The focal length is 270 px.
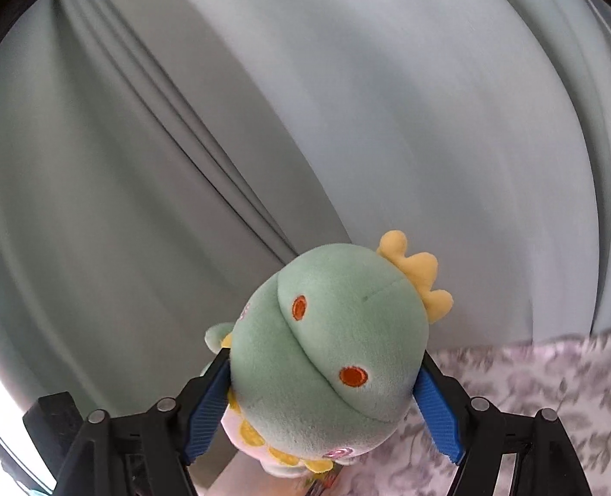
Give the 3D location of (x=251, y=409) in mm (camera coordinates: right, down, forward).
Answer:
(-21, 61, 85)

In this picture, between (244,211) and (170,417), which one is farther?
(244,211)

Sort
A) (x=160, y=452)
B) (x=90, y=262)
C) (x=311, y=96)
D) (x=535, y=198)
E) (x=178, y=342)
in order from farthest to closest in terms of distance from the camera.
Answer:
(x=178, y=342) → (x=90, y=262) → (x=311, y=96) → (x=535, y=198) → (x=160, y=452)

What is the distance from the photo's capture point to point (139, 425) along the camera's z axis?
0.191 ft

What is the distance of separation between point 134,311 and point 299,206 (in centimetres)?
37.4

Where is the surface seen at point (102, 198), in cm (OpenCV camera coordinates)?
(-40.7, -11.2, 41.1)

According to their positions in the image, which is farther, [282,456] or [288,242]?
[288,242]

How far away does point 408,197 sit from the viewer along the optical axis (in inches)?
11.75

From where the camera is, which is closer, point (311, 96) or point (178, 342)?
point (311, 96)

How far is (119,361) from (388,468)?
526 millimetres

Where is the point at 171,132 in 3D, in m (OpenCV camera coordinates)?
(-0.261, -0.230, 0.432)

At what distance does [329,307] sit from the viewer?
8.8 cm

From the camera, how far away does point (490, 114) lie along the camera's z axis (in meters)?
0.19

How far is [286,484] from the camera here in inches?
9.54

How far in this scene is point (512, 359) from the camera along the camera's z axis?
32.0 cm

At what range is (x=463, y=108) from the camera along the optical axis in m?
0.20

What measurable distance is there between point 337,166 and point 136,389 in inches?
20.90

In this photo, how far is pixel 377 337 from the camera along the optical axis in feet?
0.27

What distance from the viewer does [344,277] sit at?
0.302ft

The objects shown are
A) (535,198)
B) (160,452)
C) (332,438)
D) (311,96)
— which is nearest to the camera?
(160,452)

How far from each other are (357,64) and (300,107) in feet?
0.31

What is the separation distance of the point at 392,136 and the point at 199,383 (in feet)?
0.93

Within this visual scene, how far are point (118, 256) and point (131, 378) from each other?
23.9 cm
